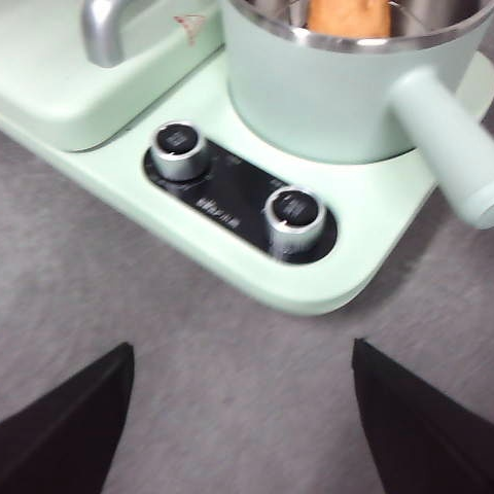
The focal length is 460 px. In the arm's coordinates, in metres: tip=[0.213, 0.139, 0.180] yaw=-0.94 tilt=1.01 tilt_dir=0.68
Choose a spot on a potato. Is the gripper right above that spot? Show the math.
Potato: at (349, 15)
Going straight down, the gripper lands at: (264, 475)
Gap right in the picture ≈ 0.067 m
Gap up in the picture ≈ 0.259 m
Picture right, in the arm's axes = (cos(yaw), sin(yaw)) = (cos(-0.94), sin(-0.94)) = (0.590, -0.808)
Picture up, in the arm's axes = (-sin(yaw), cos(yaw)) = (0.808, 0.590)
Move = gap right * picture right + gap up * picture up = 0.067 * (0.590, -0.808) + 0.259 * (0.808, 0.590) = (0.249, 0.099) m
Target = tip + move = (0.213, 0.139) + (0.249, 0.099) = (0.462, 0.238) m
Length of the move = sqrt(0.249^2 + 0.099^2) = 0.268 m
Lined up (within 0.02 m)? 0.268 >= 0.02, so no
